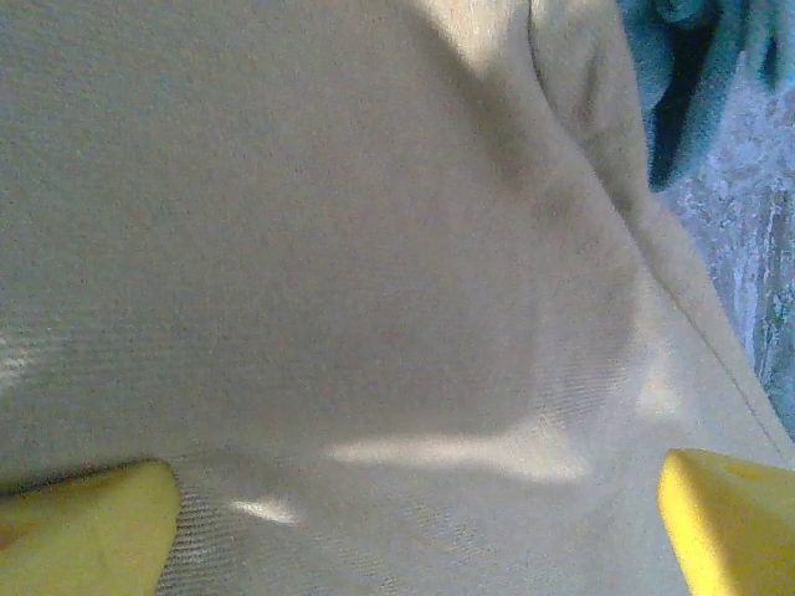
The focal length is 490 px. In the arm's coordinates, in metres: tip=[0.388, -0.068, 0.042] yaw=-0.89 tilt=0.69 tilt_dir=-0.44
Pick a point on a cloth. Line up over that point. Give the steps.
Cloth: pixel (345, 261)
Where the gripper would land: (345, 434)
Gap right in the picture ≈ 0.002 m
Gap up in the picture ≈ 0.041 m
Picture right, in the arm's axes = (cos(yaw), sin(yaw)) = (cos(-0.89), sin(-0.89)) = (0.629, -0.777)
Picture up, in the arm's axes = (-sin(yaw), cos(yaw)) = (0.777, 0.629)
Move = gap right · picture right + gap up · picture up = 0.002 · (0.629, -0.777) + 0.041 · (0.777, 0.629) = (0.033, 0.024) m
Goal = tip + move = (0.388, -0.068) + (0.033, 0.024) = (0.421, -0.044) m
Distance to move = √(0.033² + 0.024²) = 0.041 m
Lined up before the move (within 0.02 m)? 0.041 ≥ 0.02, so no
